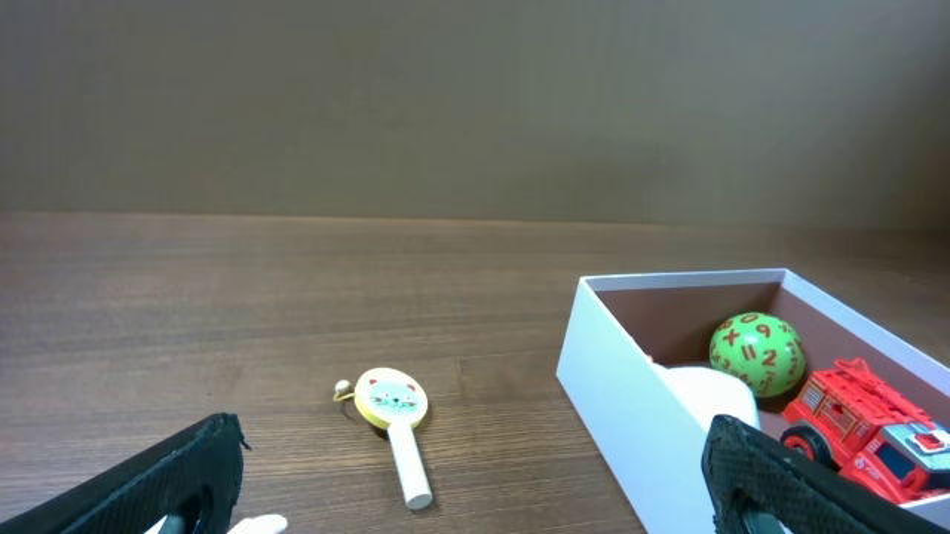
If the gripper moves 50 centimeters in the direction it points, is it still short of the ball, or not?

No

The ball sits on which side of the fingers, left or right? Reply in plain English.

Hmm, right.

